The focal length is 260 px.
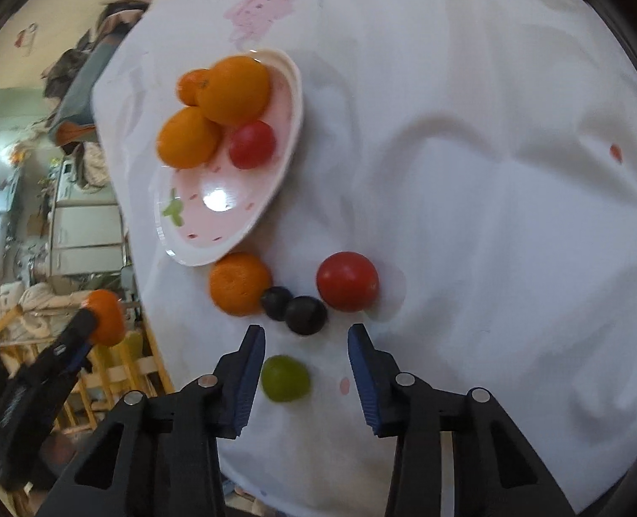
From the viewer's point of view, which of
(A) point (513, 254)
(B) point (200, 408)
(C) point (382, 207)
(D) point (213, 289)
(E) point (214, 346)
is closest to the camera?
(B) point (200, 408)

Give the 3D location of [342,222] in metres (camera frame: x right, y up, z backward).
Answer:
(0.013, 0.020, -0.142)

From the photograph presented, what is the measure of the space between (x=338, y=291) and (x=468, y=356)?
0.070m

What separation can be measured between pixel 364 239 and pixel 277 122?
0.114 m

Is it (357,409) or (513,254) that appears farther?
(357,409)

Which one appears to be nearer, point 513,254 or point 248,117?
point 513,254

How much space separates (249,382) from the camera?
8.9cm

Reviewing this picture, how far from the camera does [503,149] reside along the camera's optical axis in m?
0.087

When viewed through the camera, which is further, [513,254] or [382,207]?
[382,207]

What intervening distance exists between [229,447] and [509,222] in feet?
0.900

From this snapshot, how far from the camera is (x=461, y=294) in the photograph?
0.101m

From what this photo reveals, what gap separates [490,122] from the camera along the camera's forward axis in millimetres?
89

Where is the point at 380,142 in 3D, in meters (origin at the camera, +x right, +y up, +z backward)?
(0.032, 0.059, -0.120)

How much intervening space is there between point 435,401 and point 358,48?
182 mm

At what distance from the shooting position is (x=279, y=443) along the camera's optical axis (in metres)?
0.159

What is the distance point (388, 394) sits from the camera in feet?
0.245

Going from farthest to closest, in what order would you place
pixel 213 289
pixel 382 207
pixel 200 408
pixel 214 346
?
pixel 214 346
pixel 213 289
pixel 382 207
pixel 200 408

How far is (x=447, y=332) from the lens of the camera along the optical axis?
0.104 metres

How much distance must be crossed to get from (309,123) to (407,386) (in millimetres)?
154

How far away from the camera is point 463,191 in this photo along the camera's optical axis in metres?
0.101

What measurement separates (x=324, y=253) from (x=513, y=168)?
112 mm

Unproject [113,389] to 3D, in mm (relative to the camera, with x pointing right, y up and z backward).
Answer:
(-1352, -862, -1144)

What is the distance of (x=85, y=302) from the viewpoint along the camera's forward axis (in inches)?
5.12
